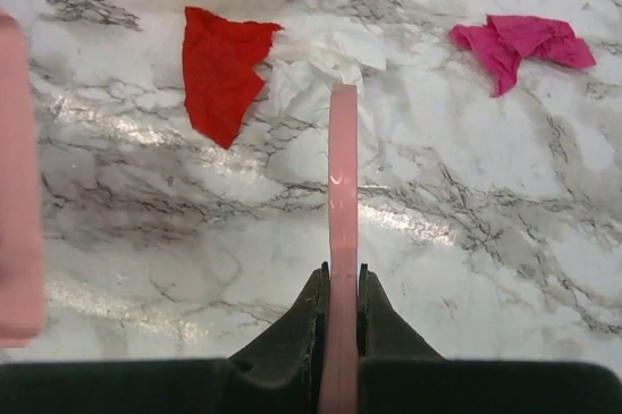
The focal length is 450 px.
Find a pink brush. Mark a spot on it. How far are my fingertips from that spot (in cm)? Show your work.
Where the fingertips would meet: at (347, 282), depth: about 14.9 cm
Pink brush: at (20, 238), depth: about 19.5 cm
Ahead = object depth - fingertip depth = 19.5 - 14.9 = 4.6 cm
Right of the fingertips: about -14.7 cm
Down from the fingertips: about -1.3 cm
Total distance = sqrt(ahead^2 + right^2 + down^2) = sqrt(4.6^2 + (-14.7)^2 + (-1.3)^2) = 15.5 cm
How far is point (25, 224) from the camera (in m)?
0.194
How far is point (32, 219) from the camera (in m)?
0.194
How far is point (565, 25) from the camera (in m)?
0.358
